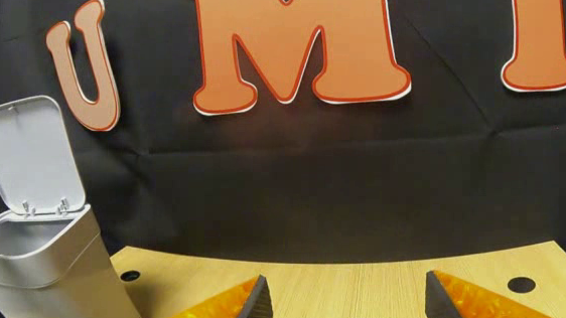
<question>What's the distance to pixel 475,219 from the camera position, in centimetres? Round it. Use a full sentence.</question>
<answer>The camera is separated from pixel 475,219 by 52 cm.</answer>
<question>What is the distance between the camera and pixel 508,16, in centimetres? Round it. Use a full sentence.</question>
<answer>The camera is separated from pixel 508,16 by 38 cm.</answer>
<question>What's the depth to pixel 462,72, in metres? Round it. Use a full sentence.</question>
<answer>Relative to the camera, pixel 462,72 sits at a depth of 0.43 m.</answer>
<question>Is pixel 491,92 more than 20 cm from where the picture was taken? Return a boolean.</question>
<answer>true</answer>
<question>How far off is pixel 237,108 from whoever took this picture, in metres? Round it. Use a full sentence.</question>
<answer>Pixel 237,108 appears at a camera distance of 0.55 m.</answer>
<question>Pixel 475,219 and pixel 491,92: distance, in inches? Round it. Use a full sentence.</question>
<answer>The estimated distance from pixel 491,92 to pixel 475,219 is 11 in.</answer>
